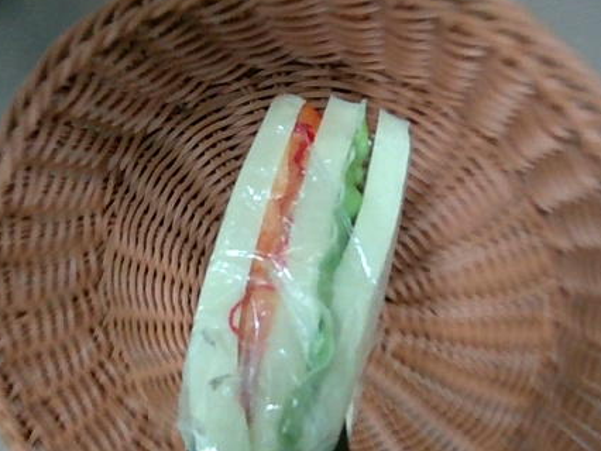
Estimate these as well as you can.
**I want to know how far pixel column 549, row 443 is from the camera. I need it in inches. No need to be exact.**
9 in

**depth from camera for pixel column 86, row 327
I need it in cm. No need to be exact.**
26 cm

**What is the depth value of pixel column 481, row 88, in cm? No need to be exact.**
19 cm

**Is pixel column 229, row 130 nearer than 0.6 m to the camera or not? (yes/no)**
Yes

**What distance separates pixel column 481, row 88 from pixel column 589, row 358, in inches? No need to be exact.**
5 in

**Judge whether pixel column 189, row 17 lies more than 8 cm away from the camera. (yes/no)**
Yes

